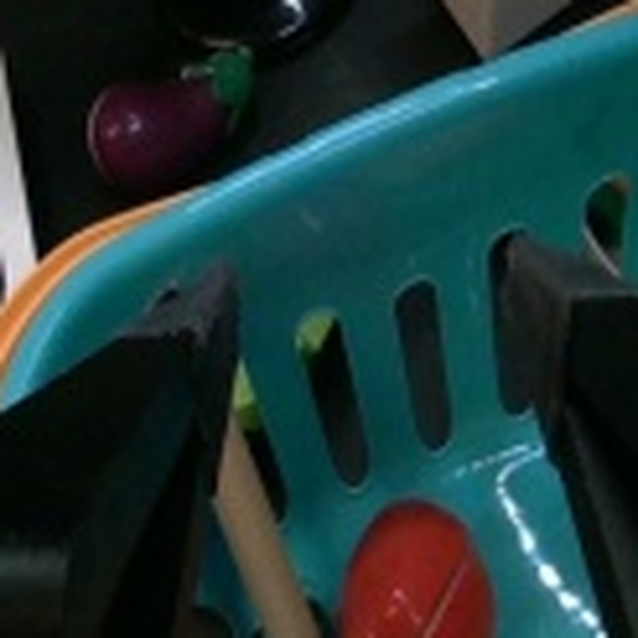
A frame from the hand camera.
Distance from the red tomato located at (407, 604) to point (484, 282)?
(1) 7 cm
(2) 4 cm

1

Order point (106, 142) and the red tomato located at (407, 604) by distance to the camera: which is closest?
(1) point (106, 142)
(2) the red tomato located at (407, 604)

2

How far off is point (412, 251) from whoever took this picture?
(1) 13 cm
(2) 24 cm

2

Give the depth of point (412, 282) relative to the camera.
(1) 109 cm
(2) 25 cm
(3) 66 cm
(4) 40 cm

2

